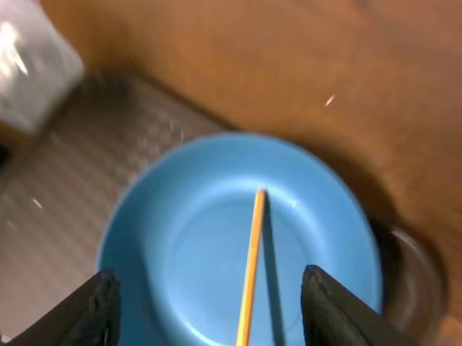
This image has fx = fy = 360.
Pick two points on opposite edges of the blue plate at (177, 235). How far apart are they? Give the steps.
Physical size ≈ 20.0 cm
Edge pixels: (101, 249), (376, 249)
Size in the image = 376 − 101 = 275 px
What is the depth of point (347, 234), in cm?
24.4
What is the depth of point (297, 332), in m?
0.258
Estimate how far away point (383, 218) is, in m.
0.273
